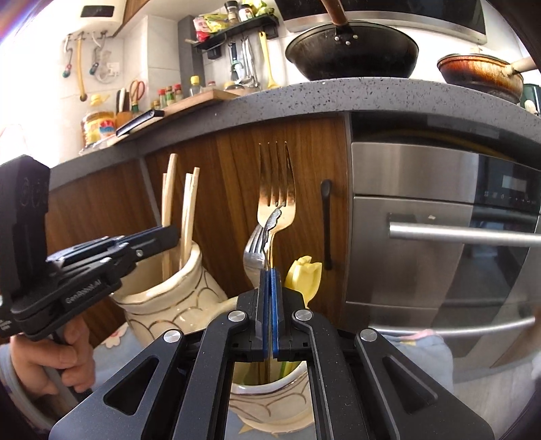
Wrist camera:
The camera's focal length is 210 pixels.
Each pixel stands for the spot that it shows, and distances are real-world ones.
measured distance point [214, 207] to point [406, 294]:
40.4 cm
measured depth of point [423, 357]:
15.2 cm
point [141, 130] distance from lens:
31.3 cm
measured depth of point [214, 207]:
40.2 cm
est. distance point [423, 357] to point [339, 177]:
26.3 cm
closer one (point [339, 177], point [246, 180]):
point [339, 177]
lens-to-point [228, 182] distance:
36.2 cm
